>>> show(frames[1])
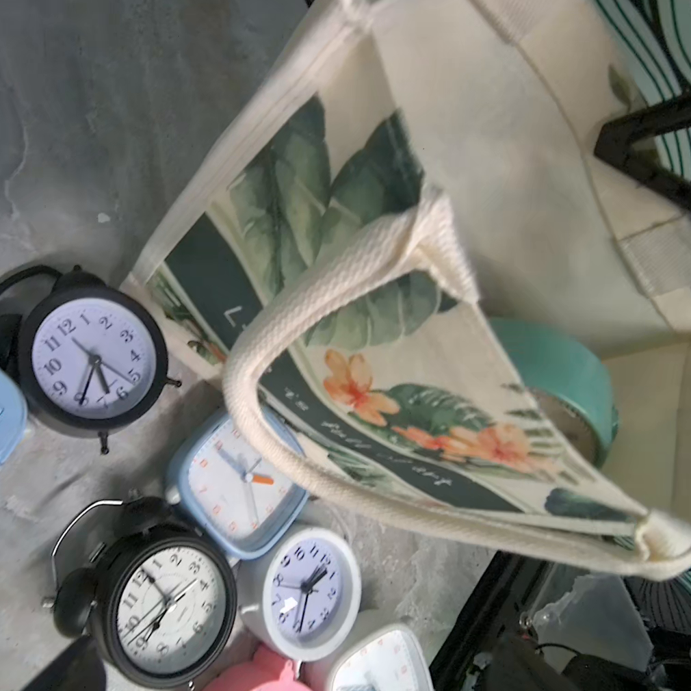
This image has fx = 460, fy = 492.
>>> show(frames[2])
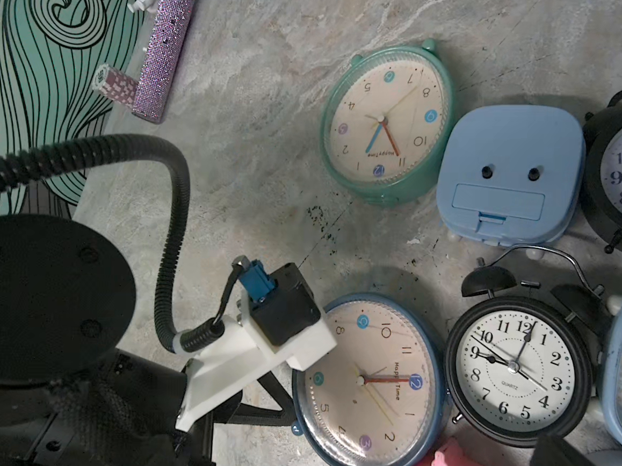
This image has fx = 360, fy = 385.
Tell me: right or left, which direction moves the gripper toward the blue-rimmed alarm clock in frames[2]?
right
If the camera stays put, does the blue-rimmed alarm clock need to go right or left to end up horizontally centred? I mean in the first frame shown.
right
